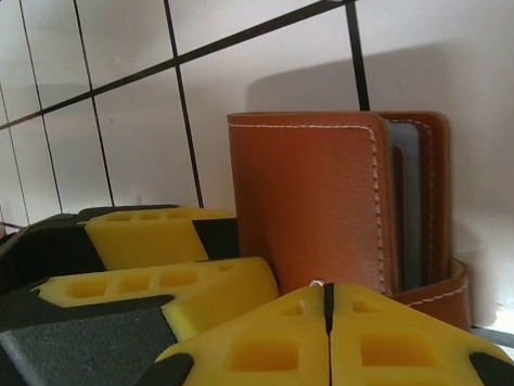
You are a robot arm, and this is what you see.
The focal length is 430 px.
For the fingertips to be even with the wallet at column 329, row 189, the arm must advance thirty millimetres.
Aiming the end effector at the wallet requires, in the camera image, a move up.
